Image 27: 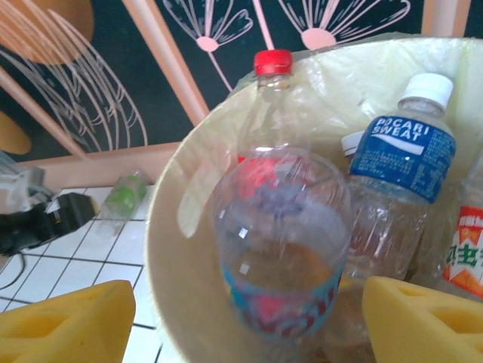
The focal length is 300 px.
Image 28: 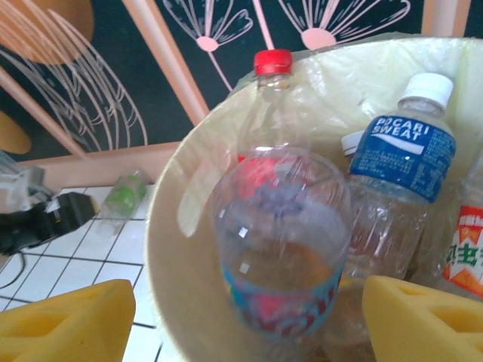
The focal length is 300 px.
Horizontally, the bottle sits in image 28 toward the right.
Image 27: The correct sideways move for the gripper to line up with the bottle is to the right.
